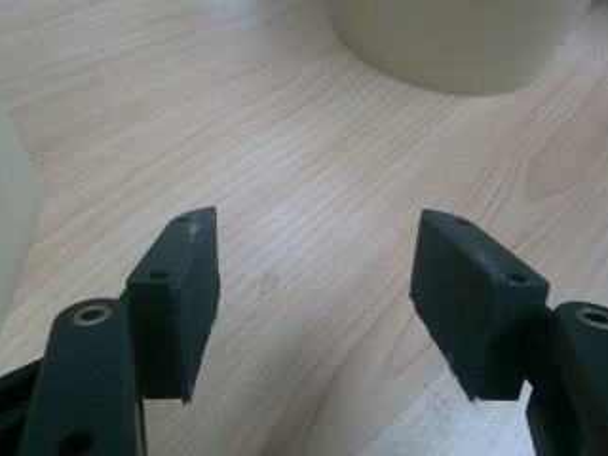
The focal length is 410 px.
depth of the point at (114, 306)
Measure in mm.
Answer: 67 mm.
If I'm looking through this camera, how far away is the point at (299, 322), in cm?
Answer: That's 13.9 cm.
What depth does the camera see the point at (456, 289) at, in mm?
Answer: About 84 mm.
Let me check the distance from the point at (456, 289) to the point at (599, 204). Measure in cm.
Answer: roughly 14.6 cm
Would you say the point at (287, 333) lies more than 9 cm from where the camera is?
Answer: yes
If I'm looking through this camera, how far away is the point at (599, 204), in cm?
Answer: Looks like 18.8 cm.
